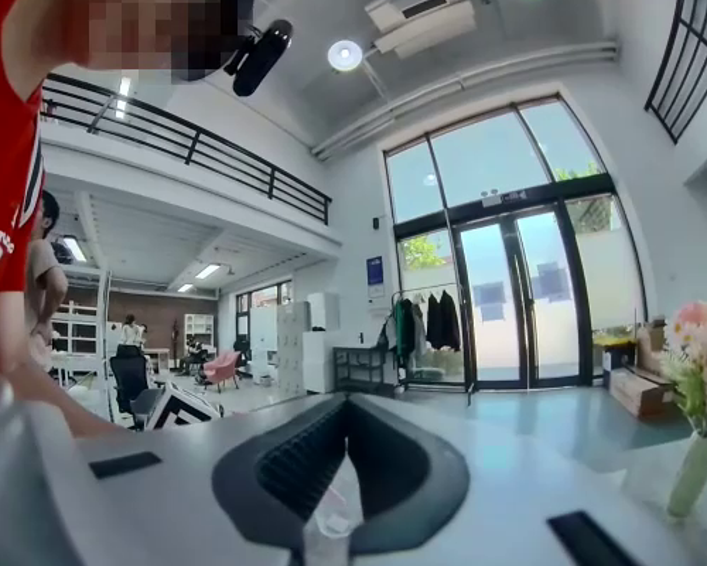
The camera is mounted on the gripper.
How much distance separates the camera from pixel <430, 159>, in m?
3.333 metres.
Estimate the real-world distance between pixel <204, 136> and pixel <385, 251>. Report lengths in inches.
123.7 inches.
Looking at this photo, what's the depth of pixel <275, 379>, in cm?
433.7 centimetres.
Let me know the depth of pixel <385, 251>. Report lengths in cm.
330.8 centimetres.
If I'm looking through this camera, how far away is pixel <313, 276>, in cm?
412.9 centimetres.
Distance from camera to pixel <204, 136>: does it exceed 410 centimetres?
No.
